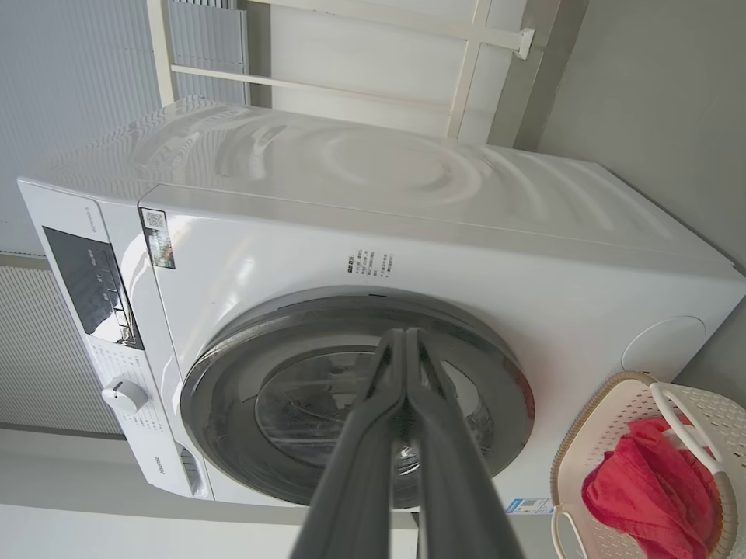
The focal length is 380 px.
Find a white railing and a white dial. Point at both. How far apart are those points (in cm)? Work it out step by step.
White railing: at (472, 32), depth ≈ 101.0 cm
White dial: at (123, 394), depth ≈ 52.0 cm
Difference across the image ≈ 101.0 cm
Depth difference = 101.0 - 52.0 = 49.0 cm
Straight-line distance = √(difference across the image² + depth difference²) = √(101.0² + 49.0²) = 112.3 cm
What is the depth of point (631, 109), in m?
0.703
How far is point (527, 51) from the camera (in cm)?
98.9
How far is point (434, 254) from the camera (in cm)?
39.7
